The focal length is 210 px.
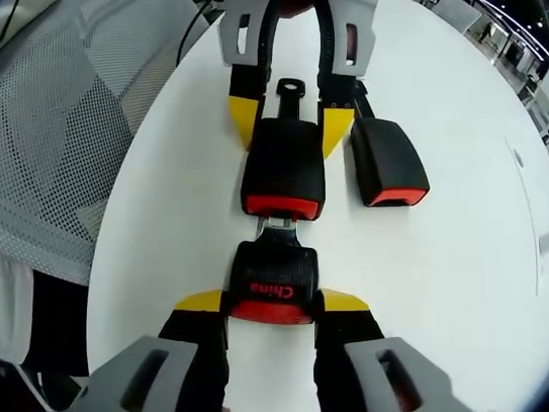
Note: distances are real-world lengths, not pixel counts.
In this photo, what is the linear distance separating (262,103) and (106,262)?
0.173 metres

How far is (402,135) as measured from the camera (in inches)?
5.87

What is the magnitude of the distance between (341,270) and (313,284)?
0.035 meters

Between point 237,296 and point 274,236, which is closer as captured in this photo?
point 237,296

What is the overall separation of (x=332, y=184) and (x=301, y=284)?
84 mm

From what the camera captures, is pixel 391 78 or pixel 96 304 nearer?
pixel 96 304

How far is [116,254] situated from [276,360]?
0.141 metres

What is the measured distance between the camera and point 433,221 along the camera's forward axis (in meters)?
0.155

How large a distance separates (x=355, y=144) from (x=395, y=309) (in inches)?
5.23

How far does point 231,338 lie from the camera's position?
0.384 ft

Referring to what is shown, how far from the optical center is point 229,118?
7.32 inches

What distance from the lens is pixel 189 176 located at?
0.528 feet

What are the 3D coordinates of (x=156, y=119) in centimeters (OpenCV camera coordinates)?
(-12.2, -9.0, 18.6)

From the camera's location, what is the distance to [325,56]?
114mm

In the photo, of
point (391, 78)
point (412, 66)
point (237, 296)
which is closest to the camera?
point (237, 296)

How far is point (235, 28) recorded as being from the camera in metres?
0.099

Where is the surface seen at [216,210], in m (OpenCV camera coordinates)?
(-0.042, 0.003, 0.151)

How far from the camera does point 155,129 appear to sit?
181 mm

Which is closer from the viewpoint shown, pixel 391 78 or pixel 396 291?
pixel 396 291

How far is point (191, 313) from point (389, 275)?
0.134 meters

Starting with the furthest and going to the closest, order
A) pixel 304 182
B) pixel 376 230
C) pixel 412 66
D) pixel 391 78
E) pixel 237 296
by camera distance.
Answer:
1. pixel 412 66
2. pixel 391 78
3. pixel 376 230
4. pixel 304 182
5. pixel 237 296

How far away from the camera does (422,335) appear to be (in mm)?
117

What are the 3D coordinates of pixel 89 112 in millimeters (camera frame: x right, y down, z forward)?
(-252, -127, 189)
